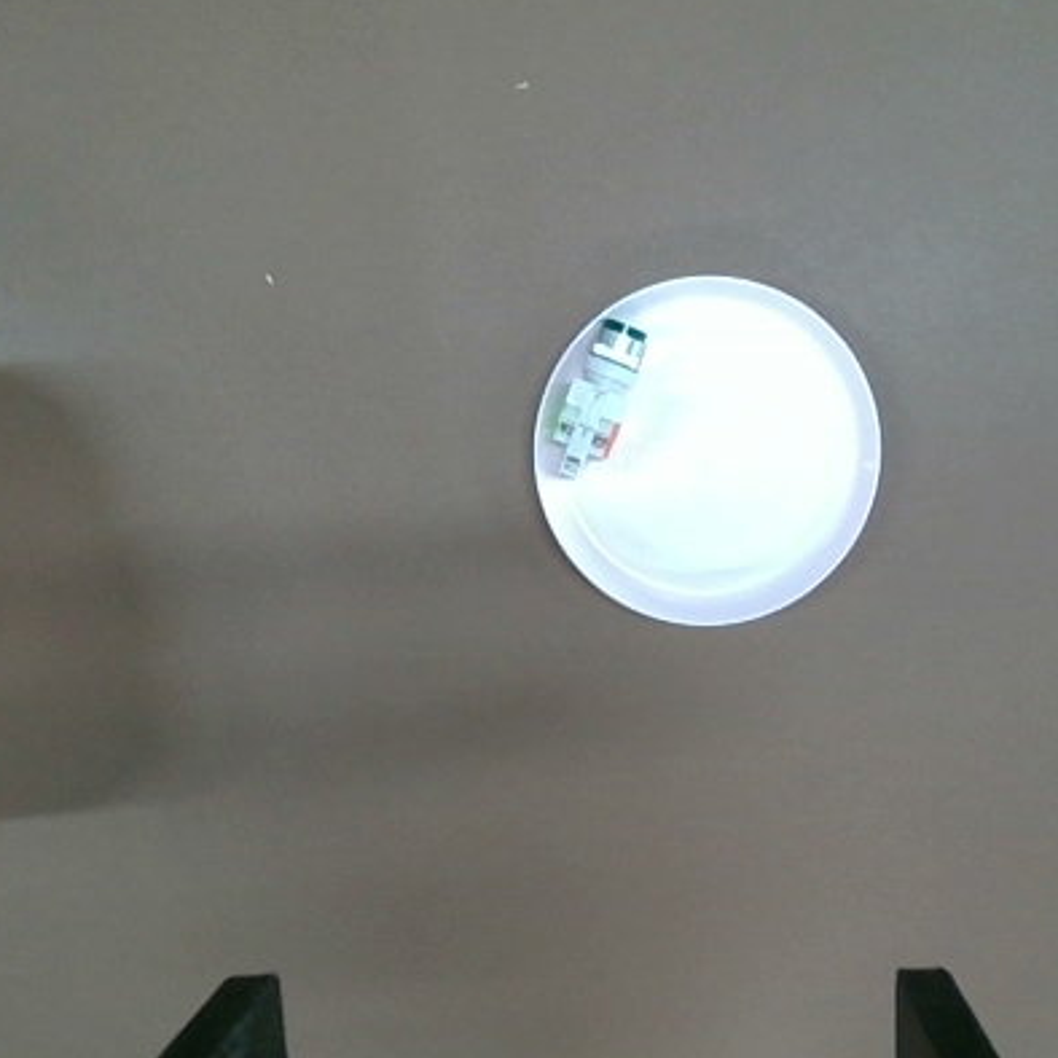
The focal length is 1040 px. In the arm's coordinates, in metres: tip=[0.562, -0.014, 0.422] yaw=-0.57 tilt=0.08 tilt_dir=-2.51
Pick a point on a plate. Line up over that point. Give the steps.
Plate: at (734, 490)
Where the gripper would land: (652, 578)
Gap right in the image ≈ 0.045 m
Gap up in the image ≈ 0.048 m
Image right, in the arm's axes = (cos(yaw), sin(yaw)) = (cos(-0.57), sin(-0.57)) = (0.842, -0.540)
Image up, in the arm's axes = (-sin(yaw), cos(yaw)) = (0.540, 0.842)
Move = gap right × image right + gap up × image up = 0.045 × (0.842, -0.540) + 0.048 × (0.540, 0.842) = (0.064, 0.016) m
New position = tip + move = (0.562, -0.014) + (0.064, 0.016) = (0.626, 0.002) m
Distance to move = √(0.064² + 0.016²) = 0.066 m
Lined up to begin with (within 0.02 m)? 0.066 ≥ 0.02, so no
